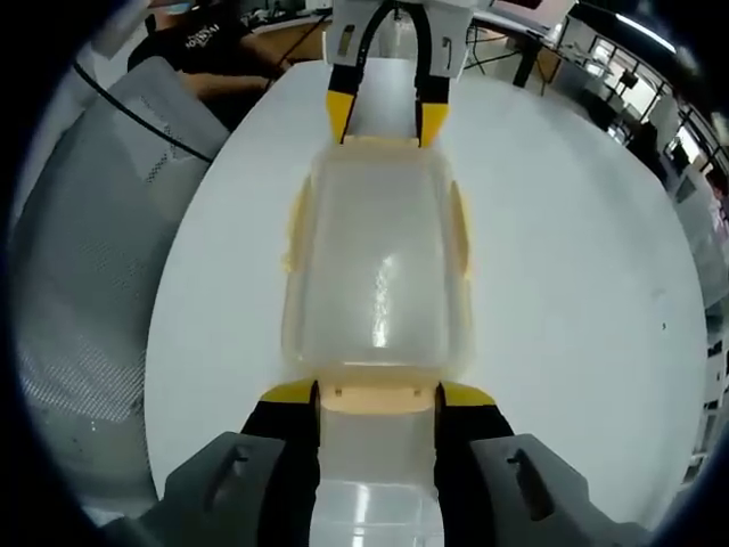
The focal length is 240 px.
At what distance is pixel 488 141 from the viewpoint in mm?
215

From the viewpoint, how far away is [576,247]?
0.552 ft

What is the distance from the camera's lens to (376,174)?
175 mm

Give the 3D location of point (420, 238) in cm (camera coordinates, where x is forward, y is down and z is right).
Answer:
(15.3, -2.5, 3.1)

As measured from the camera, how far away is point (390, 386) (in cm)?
11.7

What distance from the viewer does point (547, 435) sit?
0.360 feet

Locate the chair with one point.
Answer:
(80,251)

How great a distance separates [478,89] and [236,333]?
0.460 metres

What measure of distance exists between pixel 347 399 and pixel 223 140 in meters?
0.313

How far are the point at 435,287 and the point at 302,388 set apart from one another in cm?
9.3

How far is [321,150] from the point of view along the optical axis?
19.5 cm

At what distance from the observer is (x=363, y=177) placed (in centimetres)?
17.3

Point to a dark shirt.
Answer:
(205, 51)

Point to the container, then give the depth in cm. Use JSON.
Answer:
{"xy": [378, 274], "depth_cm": 14.4}

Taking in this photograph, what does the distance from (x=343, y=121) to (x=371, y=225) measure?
0.090 m

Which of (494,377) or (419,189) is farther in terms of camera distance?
(419,189)

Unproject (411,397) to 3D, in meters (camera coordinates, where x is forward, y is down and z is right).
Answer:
(0.115, 0.063, 0.020)

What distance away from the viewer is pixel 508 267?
0.157 meters

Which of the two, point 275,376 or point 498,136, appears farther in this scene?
point 498,136

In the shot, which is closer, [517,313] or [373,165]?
[517,313]
